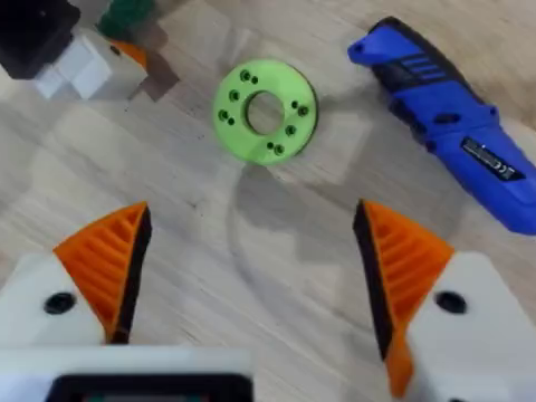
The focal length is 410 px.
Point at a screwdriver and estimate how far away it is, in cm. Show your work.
Location: (458, 124)
Opposite edges: (440, 160), (496, 108)
Size in pixels = sqrt((496 - 440)^2 + (160 - 108)^2) = 76 px
Physical size: about 5.6 cm
Distance = focal length * physical size / size in pixels = 410 * 5.6 / 76 = 30.2 cm
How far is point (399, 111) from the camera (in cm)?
33.0
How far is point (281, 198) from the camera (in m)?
0.381
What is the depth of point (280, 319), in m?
0.407
